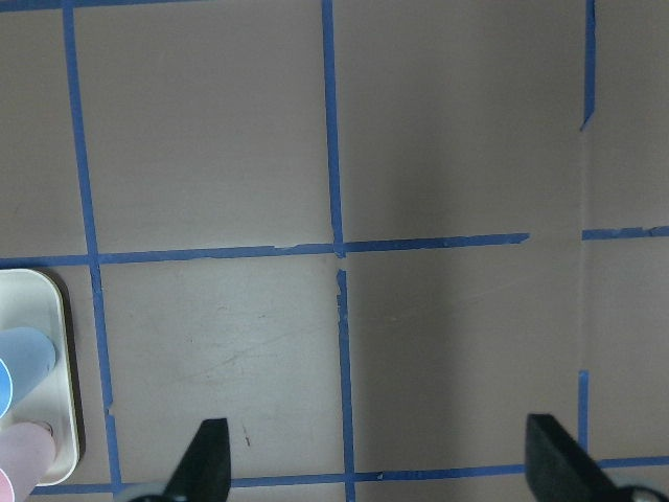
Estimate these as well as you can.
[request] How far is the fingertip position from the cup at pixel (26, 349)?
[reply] 0.402 meters
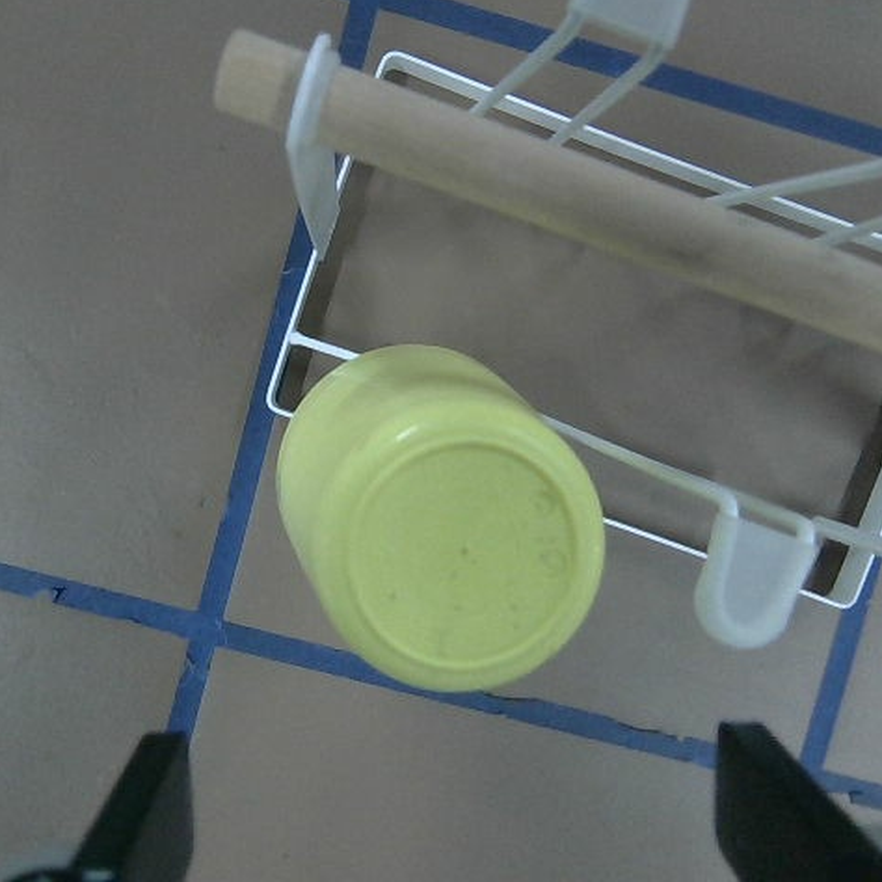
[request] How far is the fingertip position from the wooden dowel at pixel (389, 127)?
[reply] 0.110 meters
